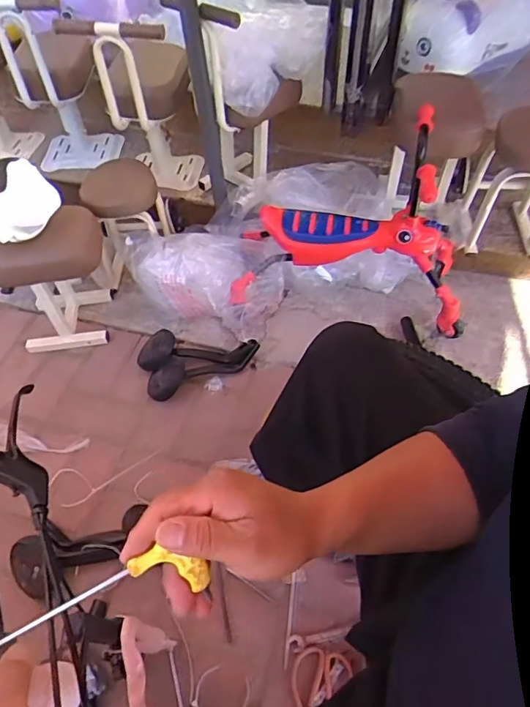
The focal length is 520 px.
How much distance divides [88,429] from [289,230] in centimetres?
64.7

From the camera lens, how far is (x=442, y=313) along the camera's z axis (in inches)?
47.97

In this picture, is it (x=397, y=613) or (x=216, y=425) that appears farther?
(x=216, y=425)

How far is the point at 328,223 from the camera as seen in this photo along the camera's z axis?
1.228m

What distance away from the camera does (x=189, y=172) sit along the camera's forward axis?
5.127 feet

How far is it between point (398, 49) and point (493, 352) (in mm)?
869

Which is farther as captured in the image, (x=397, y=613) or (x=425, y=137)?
(x=425, y=137)

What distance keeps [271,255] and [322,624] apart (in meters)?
0.797

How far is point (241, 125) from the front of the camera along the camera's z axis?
128.2cm

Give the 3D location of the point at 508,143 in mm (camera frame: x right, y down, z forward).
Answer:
(510, -441, 1088)

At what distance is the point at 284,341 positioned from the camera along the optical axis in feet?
4.266

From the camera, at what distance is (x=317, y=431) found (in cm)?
67.6

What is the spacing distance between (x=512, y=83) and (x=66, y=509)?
1.649 m

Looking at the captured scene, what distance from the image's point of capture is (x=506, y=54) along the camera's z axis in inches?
56.62

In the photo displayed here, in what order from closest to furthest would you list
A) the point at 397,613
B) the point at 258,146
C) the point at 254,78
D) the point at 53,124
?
the point at 397,613 < the point at 254,78 < the point at 258,146 < the point at 53,124

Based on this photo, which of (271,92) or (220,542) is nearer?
(220,542)

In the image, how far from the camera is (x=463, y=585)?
0.470 m

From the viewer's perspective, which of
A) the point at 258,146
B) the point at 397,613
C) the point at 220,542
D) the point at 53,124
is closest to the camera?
the point at 220,542

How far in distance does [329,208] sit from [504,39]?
699 mm

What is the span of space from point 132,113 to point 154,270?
40.7 centimetres

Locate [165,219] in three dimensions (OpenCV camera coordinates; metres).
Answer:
(-0.279, -0.375, 1.448)

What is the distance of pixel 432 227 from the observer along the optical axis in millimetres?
1180

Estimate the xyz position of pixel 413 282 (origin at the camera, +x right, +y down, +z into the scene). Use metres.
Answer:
(0.387, -0.184, 1.349)
